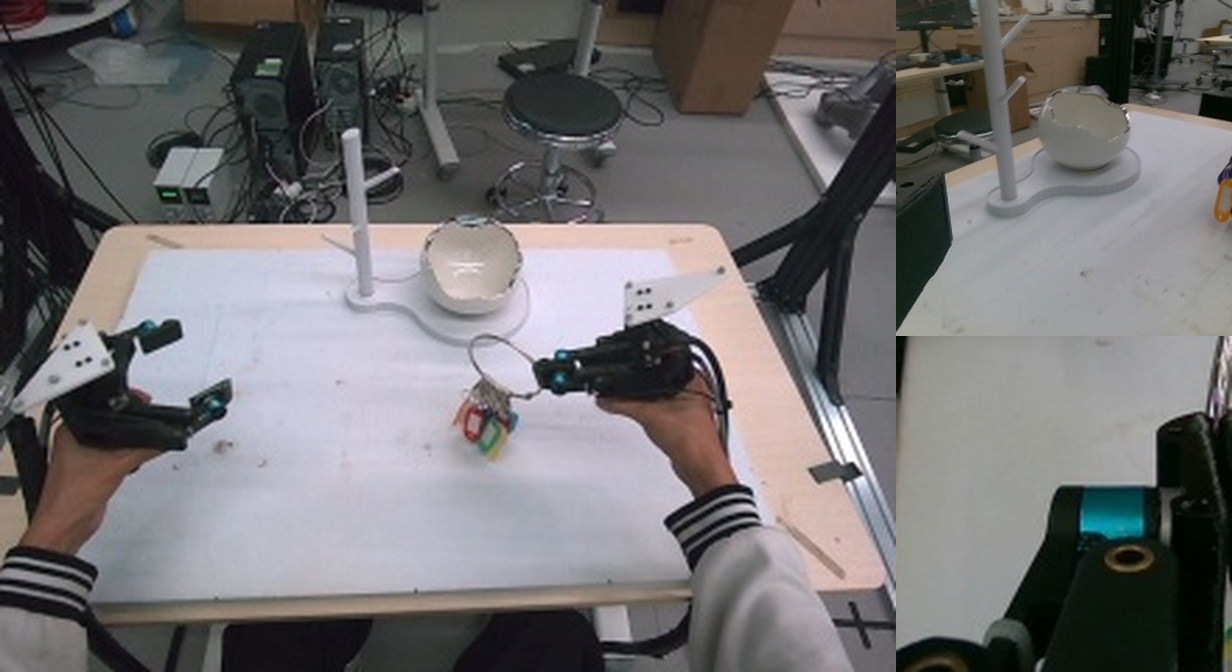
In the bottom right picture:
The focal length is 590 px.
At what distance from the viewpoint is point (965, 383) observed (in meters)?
0.43

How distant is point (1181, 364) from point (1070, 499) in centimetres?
31.5

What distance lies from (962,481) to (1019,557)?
0.247ft

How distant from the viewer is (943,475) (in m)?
0.38

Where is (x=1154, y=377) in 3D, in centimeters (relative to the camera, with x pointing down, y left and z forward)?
(-8.4, -6.1, 38.1)

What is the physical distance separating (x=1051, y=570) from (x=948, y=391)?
0.37 m

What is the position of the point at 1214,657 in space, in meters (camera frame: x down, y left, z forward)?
(0.022, -0.022, 0.086)

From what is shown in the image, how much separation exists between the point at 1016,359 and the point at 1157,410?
130mm

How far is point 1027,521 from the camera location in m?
0.33

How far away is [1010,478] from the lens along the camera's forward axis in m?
0.35

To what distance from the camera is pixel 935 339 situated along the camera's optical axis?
0.48 meters

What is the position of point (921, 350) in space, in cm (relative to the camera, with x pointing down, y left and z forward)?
(-12.3, 11.1, 48.0)

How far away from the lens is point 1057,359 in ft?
1.39

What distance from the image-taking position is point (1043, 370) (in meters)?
0.42

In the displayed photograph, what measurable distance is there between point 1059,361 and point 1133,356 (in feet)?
0.18

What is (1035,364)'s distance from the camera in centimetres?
42.6

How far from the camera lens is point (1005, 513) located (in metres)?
0.34

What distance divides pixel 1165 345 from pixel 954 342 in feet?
0.57
